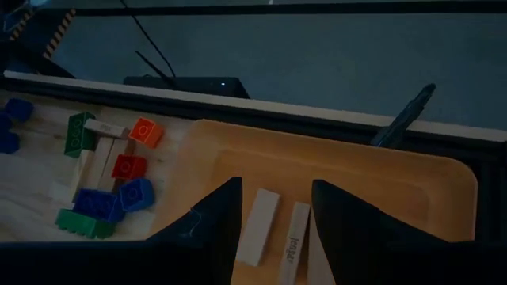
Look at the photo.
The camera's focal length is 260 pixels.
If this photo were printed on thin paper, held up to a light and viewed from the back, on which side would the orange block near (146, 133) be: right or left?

right

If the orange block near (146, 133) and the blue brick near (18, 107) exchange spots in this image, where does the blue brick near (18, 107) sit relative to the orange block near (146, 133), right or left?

right

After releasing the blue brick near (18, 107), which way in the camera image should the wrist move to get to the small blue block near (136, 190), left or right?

right

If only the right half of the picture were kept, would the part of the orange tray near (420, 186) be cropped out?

no

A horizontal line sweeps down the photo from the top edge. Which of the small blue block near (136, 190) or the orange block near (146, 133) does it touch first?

the orange block

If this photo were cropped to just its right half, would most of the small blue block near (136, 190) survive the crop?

no

